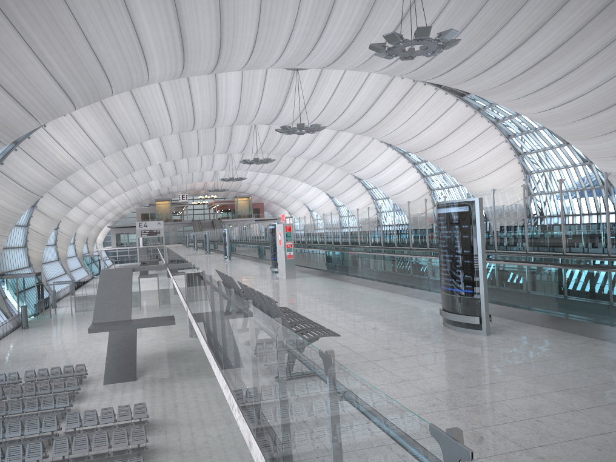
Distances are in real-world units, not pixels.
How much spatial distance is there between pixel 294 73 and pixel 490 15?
58.2 feet

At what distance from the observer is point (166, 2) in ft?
79.7

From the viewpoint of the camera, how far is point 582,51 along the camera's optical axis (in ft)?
104

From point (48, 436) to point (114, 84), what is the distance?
18513mm

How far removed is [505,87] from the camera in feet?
118

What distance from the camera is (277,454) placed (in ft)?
11.0

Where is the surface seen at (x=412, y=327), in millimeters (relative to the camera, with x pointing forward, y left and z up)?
(8226, -1600, -1470)

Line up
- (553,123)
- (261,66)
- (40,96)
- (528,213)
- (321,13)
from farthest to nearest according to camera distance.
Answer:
(553,123) > (261,66) > (321,13) > (40,96) > (528,213)

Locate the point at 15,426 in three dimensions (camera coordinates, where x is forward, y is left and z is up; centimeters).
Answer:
(1746, 951, -636)

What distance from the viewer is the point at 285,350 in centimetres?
298

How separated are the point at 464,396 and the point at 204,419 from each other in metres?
16.1

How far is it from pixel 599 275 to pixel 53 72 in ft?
82.6

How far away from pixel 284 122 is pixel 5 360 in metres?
31.2

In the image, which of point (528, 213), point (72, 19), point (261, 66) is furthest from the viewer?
point (261, 66)

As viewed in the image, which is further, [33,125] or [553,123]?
[553,123]

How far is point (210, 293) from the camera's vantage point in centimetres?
697

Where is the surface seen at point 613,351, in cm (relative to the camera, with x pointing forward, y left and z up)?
(611, -347, -137)

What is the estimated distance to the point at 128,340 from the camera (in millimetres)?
28313

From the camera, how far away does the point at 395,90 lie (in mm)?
46244

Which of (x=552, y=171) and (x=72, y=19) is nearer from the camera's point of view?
(x=72, y=19)

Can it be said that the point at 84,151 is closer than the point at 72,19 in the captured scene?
No

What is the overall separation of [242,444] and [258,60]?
2249cm

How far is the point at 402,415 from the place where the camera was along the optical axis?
1.57m
